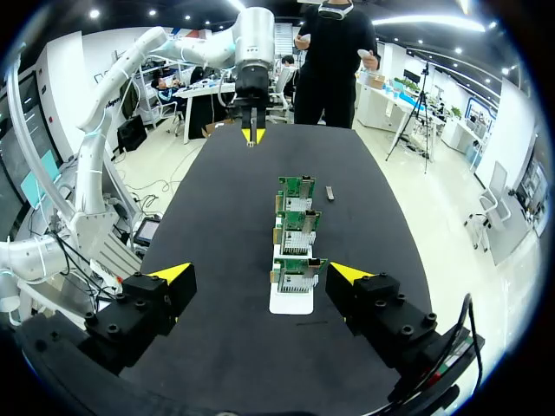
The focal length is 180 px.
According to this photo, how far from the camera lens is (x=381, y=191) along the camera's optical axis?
477 mm

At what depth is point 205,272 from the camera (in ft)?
1.131

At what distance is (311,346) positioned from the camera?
0.777 ft

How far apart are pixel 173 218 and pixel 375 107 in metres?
3.191

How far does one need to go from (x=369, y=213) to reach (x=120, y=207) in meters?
1.781

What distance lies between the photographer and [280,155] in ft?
2.010

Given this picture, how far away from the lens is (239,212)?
0.453 m

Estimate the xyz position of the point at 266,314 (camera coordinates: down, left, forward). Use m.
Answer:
(0.200, 0.001, 0.285)

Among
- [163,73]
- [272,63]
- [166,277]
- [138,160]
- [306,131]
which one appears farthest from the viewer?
[163,73]

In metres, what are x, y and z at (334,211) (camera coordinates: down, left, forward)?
(0.023, -0.167, 0.437)

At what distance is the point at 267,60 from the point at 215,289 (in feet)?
1.638

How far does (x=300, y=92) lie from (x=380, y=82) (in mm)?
2257

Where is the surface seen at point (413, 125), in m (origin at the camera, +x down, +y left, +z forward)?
(-1.353, -2.536, 2.220)

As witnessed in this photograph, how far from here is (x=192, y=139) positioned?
2.434 meters

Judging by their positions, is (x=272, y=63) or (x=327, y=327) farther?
(x=272, y=63)

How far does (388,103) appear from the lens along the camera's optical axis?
2236 millimetres

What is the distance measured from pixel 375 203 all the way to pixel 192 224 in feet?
1.611

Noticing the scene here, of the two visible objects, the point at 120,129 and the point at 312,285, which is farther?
the point at 120,129

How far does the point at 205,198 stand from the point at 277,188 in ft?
0.665

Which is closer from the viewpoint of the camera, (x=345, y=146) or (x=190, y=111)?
(x=345, y=146)

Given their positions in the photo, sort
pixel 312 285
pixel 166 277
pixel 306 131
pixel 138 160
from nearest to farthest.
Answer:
pixel 166 277 → pixel 312 285 → pixel 306 131 → pixel 138 160

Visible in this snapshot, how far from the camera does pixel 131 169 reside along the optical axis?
207.0 cm

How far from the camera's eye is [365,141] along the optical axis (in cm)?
227.2
